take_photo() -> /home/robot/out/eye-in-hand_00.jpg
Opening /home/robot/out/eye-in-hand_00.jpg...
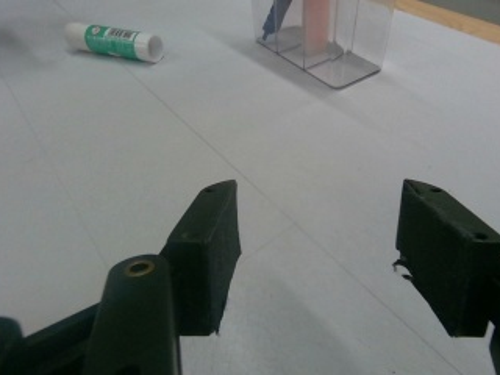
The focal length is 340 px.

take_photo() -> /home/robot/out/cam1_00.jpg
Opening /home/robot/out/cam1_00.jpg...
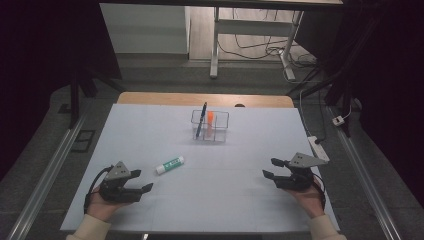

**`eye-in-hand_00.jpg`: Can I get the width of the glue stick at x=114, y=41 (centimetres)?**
2.4

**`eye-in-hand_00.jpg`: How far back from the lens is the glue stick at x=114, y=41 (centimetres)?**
31.2

